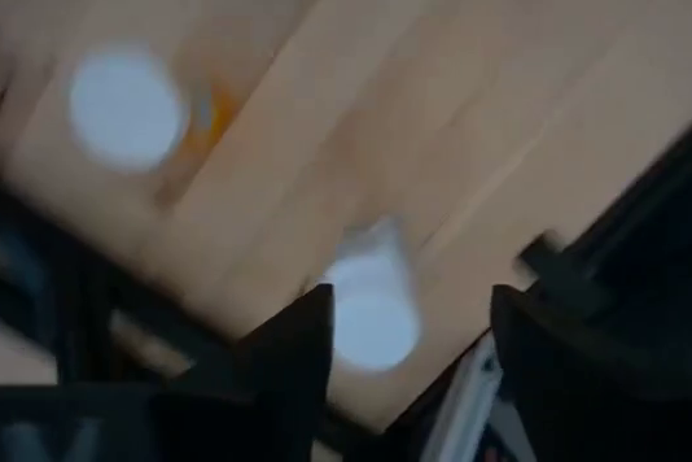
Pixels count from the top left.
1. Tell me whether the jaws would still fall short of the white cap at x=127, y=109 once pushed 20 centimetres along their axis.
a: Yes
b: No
b
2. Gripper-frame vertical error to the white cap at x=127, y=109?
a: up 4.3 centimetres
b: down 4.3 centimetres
a
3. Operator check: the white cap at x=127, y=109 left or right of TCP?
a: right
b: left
b
